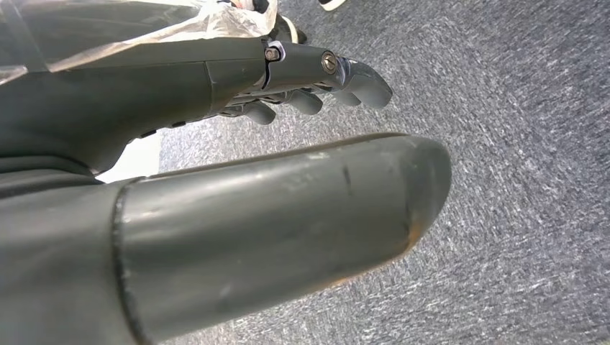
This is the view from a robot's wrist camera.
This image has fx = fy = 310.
camera distance: the spot at (318, 17) less than the spot at (476, 203)? Reply YES or NO. Answer: NO
camera distance: the spot at (372, 290) less than the spot at (586, 157)? Reply YES or NO. Answer: NO
From where this photo was taken, how far away is the spot at (417, 328) in mm? No need to be exact. Answer: 616
